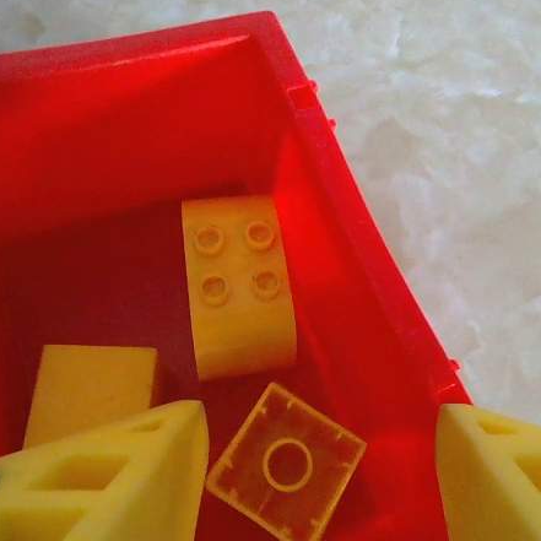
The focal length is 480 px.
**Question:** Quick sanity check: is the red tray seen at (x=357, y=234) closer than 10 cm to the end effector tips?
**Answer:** Yes.

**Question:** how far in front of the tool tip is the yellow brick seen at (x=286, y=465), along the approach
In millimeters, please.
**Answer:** About 23 mm along the axis.

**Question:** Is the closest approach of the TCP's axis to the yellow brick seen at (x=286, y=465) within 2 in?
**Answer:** Yes.

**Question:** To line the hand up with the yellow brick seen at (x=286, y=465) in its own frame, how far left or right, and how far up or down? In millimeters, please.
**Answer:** It's 10 mm to the left and 38 mm down in the gripper's frame.

